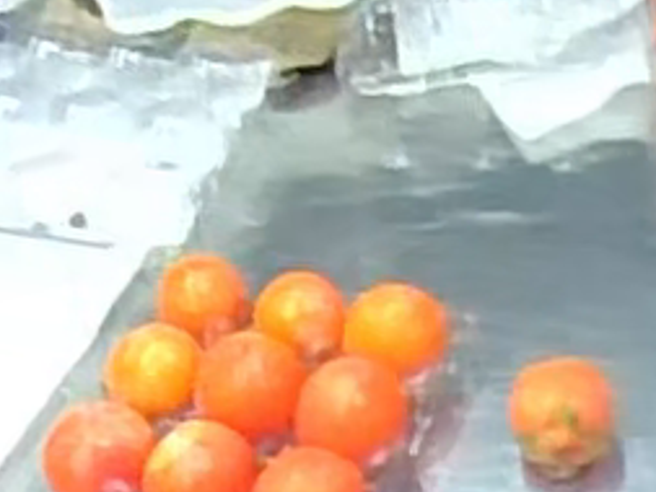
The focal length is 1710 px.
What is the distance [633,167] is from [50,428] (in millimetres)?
315

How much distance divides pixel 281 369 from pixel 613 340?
15.0cm

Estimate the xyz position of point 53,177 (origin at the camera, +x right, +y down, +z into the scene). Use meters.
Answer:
(-0.134, -0.034, 0.866)

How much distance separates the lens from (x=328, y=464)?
26.25 inches

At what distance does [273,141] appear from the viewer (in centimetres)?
92.3

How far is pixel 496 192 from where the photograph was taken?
0.853m

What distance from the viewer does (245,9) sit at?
93.1cm

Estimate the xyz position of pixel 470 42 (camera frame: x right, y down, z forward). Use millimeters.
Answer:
(74, -106, 889)

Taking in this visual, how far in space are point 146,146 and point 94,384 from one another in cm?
15.4

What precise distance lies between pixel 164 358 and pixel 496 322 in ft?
0.476

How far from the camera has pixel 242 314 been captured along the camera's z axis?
2.531ft

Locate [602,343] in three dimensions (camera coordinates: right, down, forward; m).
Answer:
(0.121, 0.043, 0.750)

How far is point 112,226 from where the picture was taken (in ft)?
2.844

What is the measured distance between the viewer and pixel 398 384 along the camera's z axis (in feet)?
2.307

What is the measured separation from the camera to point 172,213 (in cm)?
86.2

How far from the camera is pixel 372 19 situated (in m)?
0.889
